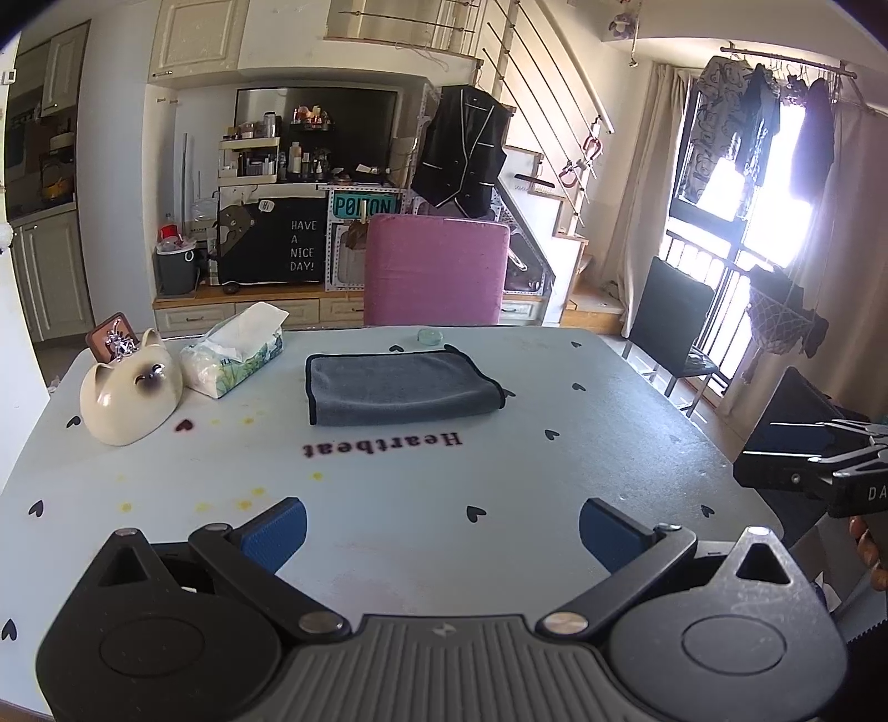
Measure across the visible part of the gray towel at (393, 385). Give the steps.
Physical size ≈ 29.9 cm
Opposite edges: (306, 393), (491, 377)
Size in the image = √((491 - 306)² + (393 - 377)²) = 186 px
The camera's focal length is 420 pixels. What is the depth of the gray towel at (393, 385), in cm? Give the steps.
Distance from the camera = focal length · physical size / size in the image = 420 · 29.9 / 186 = 67.5 cm
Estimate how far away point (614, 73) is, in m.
2.052
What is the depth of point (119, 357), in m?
0.436
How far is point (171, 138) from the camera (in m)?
1.641
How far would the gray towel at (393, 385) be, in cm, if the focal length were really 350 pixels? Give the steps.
Distance from the camera = focal length · physical size / size in the image = 350 · 29.9 / 186 = 56.3 cm
